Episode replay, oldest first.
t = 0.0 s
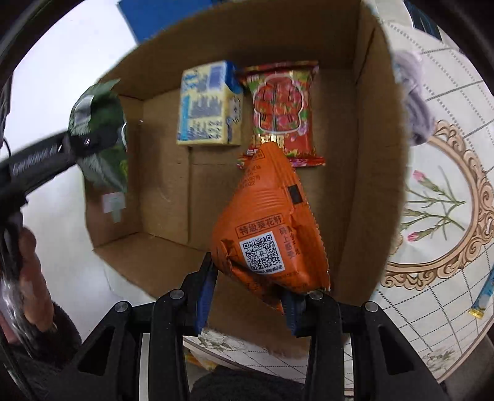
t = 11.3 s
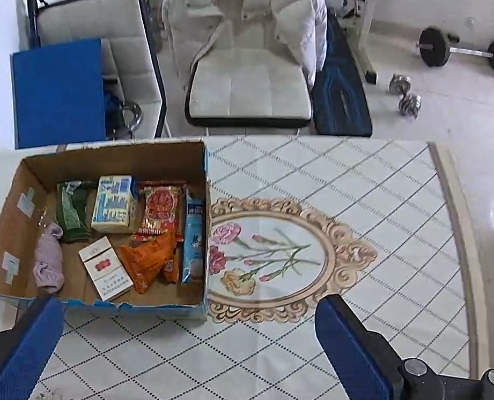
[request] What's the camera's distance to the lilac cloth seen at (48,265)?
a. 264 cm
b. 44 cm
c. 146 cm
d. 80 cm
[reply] b
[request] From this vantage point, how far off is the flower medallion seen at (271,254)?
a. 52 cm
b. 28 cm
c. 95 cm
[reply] a
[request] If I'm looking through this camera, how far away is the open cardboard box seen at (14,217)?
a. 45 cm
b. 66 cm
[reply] a
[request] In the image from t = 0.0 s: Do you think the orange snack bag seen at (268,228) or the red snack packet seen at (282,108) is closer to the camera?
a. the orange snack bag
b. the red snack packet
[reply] a
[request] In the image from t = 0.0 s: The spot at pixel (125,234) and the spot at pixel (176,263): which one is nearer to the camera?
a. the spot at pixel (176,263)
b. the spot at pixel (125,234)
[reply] a
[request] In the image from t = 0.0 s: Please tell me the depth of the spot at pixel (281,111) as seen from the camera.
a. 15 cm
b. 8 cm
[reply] a
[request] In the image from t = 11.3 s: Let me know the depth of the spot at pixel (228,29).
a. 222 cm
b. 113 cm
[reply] b
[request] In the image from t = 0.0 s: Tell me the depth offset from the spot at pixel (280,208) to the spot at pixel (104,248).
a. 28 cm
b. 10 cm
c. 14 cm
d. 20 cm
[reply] c
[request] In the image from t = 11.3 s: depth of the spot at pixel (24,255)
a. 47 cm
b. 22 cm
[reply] a
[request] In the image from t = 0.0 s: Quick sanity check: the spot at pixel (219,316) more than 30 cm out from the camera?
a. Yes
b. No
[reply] b
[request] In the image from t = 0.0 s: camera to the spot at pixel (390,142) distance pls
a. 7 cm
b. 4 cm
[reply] a
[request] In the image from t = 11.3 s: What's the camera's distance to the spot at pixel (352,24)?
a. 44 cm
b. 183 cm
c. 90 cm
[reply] b
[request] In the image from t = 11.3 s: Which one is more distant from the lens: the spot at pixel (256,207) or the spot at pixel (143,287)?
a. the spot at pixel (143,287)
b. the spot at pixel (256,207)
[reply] b
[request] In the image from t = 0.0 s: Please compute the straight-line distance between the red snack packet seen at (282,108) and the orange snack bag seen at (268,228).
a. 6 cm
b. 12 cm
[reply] b
